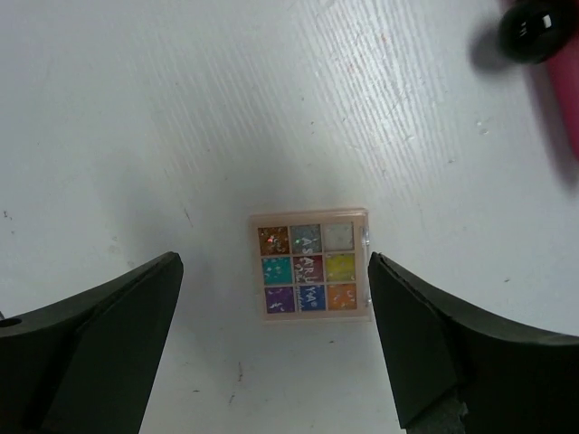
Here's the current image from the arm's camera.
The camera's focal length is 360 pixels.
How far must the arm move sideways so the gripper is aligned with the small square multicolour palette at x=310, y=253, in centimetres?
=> right 1.9 centimetres
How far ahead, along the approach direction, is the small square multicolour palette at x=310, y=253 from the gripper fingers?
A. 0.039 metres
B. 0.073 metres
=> A
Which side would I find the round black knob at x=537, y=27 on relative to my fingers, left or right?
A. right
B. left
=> A
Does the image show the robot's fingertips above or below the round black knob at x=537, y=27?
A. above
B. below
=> B
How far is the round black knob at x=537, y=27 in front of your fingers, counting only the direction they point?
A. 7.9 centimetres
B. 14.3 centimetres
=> A
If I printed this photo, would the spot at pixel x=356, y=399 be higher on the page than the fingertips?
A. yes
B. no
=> B
